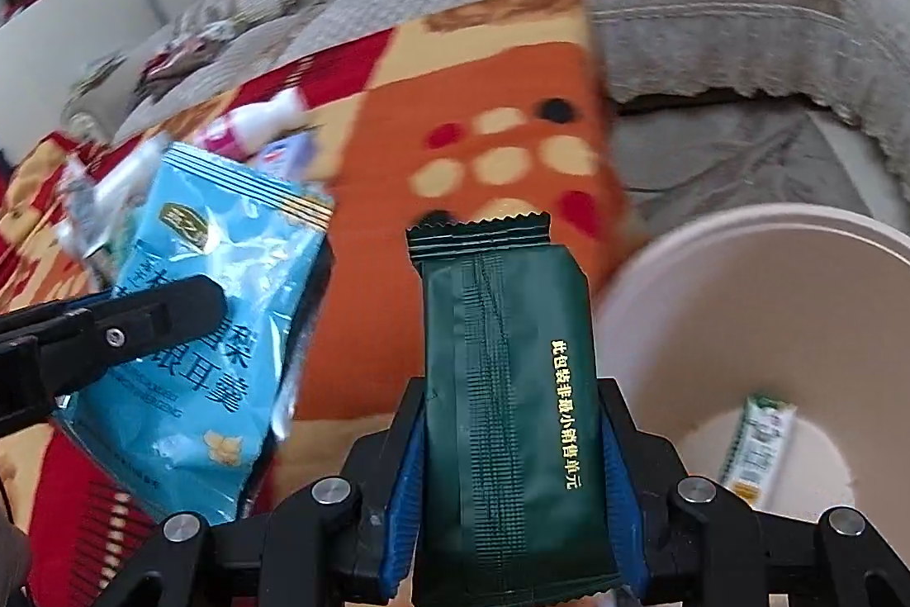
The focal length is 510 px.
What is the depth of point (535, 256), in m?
0.11
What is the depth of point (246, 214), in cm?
14.8
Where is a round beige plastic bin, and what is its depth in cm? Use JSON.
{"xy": [817, 306], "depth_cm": 32.8}
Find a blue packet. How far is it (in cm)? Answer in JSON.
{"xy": [188, 422], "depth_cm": 12.7}
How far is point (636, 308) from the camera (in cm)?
31.2
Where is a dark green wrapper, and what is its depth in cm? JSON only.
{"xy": [514, 533], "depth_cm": 9.1}
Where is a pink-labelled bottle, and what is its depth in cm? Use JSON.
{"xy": [248, 127], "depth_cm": 41.4}
